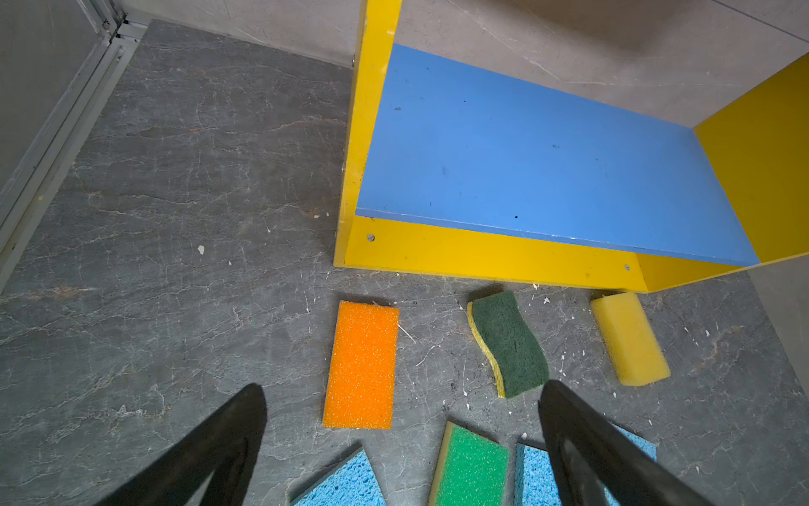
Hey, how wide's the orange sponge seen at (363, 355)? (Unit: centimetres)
Close to 7 cm.
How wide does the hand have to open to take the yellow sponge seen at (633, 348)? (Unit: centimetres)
I'd say 7 cm.
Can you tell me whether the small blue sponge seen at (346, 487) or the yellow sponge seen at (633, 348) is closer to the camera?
The small blue sponge is closer to the camera.
